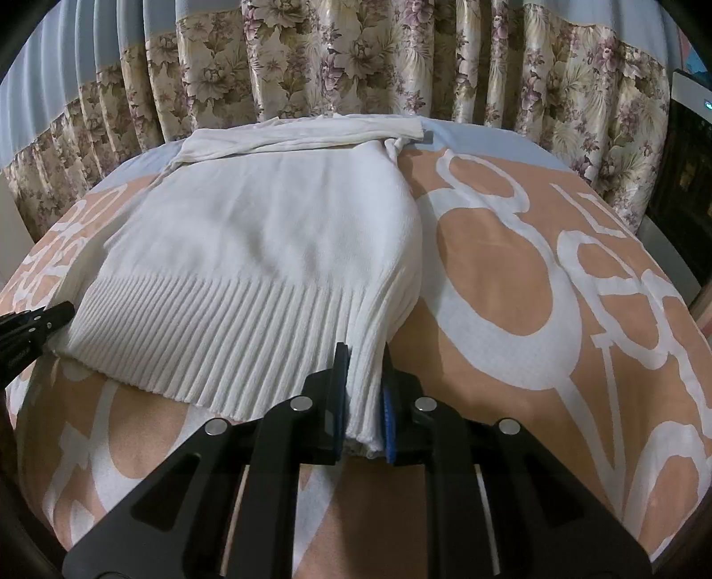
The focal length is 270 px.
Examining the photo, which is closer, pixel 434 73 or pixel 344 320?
pixel 344 320

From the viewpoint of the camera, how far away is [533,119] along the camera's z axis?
1.724 ft

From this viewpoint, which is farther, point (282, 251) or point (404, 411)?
point (282, 251)

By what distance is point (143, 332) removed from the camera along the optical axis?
0.130 meters

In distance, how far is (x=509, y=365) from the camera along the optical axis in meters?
0.115

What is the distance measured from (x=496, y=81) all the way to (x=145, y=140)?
1.109m

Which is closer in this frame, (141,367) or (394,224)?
(141,367)

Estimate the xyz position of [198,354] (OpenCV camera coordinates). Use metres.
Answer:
(-0.081, 0.036, 0.122)

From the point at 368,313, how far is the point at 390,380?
1.60 inches

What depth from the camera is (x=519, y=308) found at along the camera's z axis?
0.140 meters

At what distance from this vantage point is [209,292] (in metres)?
0.151

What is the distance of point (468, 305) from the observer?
14.5 cm

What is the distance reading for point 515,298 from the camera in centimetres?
14.5

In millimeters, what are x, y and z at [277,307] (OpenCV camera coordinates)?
(-42, 12, 143)

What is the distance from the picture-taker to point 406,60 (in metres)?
0.514

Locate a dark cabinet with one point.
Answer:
(681, 187)

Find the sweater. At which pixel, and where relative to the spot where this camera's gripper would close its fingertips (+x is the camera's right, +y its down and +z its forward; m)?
(267, 241), offset (-0.063, -0.067, 0.055)

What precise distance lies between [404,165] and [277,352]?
0.852ft

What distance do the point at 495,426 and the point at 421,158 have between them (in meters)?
0.321
